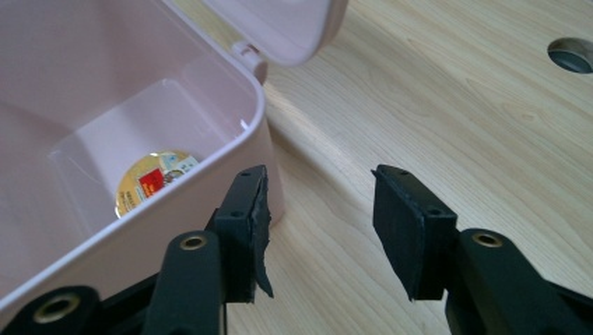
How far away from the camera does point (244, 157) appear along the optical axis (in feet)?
0.449

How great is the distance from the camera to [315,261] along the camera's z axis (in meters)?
0.221

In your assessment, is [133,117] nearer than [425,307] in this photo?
No

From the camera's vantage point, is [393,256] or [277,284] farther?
[277,284]

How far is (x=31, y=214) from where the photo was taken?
249 millimetres

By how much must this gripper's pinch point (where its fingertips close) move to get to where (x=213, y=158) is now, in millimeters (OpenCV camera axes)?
(-43, -10, 12)

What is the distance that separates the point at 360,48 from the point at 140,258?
0.289m

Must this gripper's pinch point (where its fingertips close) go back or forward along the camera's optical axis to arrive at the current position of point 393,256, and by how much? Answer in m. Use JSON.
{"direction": "back", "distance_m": 0.025}

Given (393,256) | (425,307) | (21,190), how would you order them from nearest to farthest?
(393,256) < (425,307) < (21,190)

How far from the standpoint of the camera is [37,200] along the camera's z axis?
25.6cm

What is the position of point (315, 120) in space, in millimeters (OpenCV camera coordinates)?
(18, -43, 281)

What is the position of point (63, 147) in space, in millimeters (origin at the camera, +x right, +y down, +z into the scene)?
(-219, -19, 285)

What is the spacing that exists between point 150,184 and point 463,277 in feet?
0.741

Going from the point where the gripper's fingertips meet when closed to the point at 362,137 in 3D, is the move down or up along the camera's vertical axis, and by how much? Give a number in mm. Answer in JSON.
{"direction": "up", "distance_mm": 33}

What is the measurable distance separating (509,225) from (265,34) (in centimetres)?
21.6

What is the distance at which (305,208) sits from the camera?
0.241 meters

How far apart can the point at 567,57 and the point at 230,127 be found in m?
0.332

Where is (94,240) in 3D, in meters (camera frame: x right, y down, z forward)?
(-0.075, 0.028, 0.113)

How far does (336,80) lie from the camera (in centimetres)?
30.2

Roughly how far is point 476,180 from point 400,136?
0.069m

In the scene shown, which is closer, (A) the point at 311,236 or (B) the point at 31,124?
(A) the point at 311,236

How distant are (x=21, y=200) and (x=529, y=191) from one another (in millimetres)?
412

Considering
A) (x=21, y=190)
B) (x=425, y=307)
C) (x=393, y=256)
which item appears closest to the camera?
(x=393, y=256)

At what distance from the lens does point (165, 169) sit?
0.240 m

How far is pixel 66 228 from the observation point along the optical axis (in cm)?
24.5

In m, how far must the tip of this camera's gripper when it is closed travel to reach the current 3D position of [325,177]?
0.141

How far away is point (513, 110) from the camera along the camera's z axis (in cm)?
26.8
